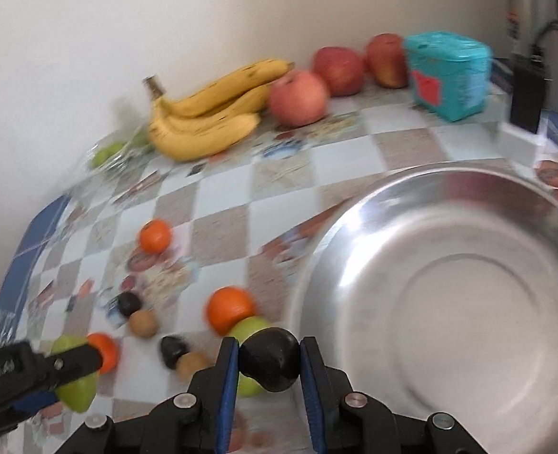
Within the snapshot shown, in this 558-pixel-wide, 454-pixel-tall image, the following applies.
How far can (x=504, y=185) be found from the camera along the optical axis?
167 mm

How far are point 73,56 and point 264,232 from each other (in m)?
0.487

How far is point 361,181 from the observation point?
0.249 m

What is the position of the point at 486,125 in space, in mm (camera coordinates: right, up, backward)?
(225, 120, -248)

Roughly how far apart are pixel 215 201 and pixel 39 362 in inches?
9.32

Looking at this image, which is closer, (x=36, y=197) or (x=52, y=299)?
(x=52, y=299)

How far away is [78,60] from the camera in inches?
14.46

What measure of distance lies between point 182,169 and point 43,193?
51.0cm

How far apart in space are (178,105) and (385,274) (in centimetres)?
35.2

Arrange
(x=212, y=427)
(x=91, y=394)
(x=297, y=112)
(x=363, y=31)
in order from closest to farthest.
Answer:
(x=212, y=427)
(x=91, y=394)
(x=297, y=112)
(x=363, y=31)

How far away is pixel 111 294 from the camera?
0.908ft

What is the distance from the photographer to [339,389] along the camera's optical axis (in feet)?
0.264

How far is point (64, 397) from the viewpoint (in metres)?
0.118

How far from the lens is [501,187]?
0.555ft

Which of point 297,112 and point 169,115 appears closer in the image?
point 297,112

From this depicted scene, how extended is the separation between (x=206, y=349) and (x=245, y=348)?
10.7 cm

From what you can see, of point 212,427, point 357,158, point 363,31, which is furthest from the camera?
point 363,31

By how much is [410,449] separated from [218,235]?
237mm

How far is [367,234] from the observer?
7.73 inches

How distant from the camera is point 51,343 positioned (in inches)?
10.60

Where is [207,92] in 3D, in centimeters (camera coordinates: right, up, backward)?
(-9.5, 18.8, -36.4)

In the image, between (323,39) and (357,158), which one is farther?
(323,39)

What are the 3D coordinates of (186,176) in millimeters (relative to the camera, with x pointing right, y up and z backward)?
(-114, 65, -350)
